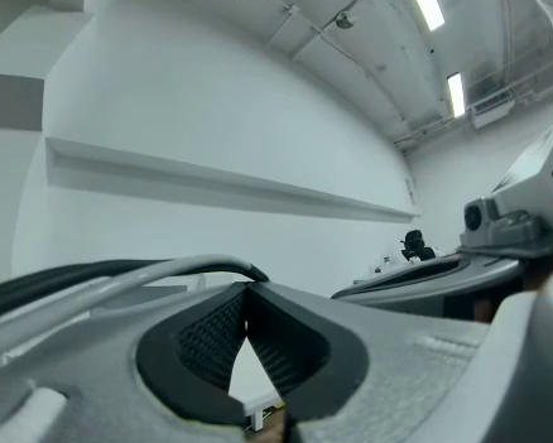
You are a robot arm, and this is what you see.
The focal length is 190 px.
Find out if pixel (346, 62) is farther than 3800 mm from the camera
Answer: no
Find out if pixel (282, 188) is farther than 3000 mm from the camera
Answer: no
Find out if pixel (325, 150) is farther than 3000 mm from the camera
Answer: no
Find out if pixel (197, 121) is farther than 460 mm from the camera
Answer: yes
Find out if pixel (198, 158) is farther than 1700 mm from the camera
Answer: no
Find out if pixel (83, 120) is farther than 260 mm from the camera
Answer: yes
